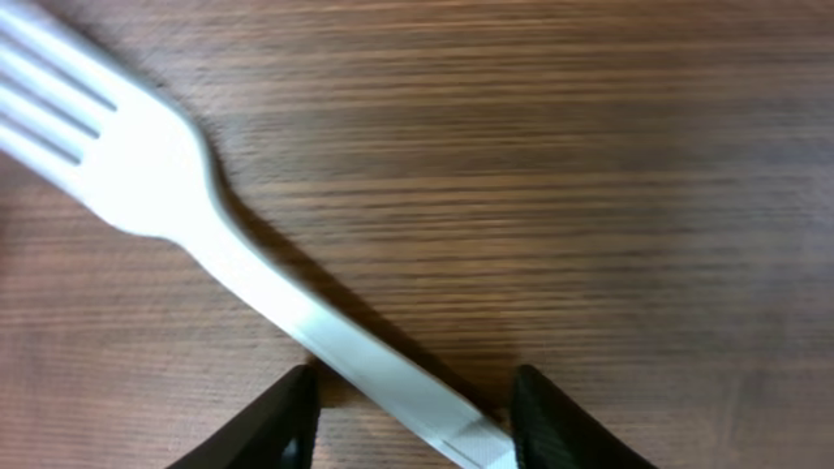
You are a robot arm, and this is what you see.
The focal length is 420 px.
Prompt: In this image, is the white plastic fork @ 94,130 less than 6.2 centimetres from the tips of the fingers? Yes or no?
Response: no

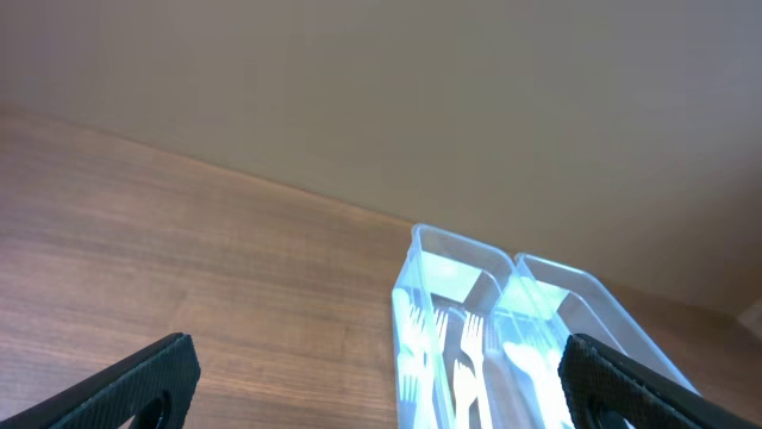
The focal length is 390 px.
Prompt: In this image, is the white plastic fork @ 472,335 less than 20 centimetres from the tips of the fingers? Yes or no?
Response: no

